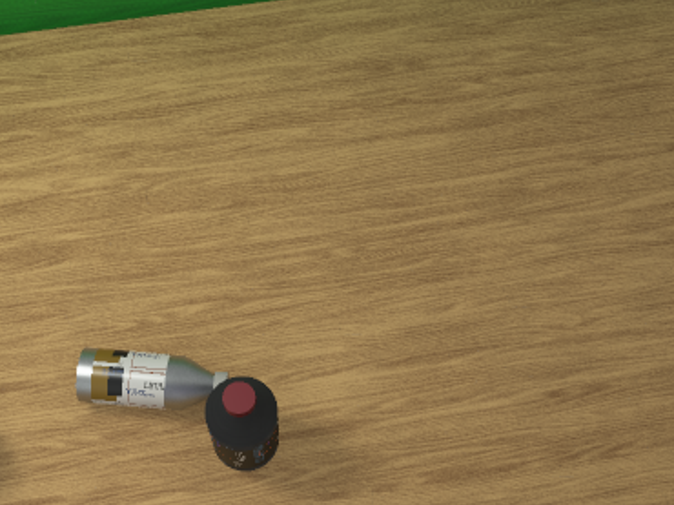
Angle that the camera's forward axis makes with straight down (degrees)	23
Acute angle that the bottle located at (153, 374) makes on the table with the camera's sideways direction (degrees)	4
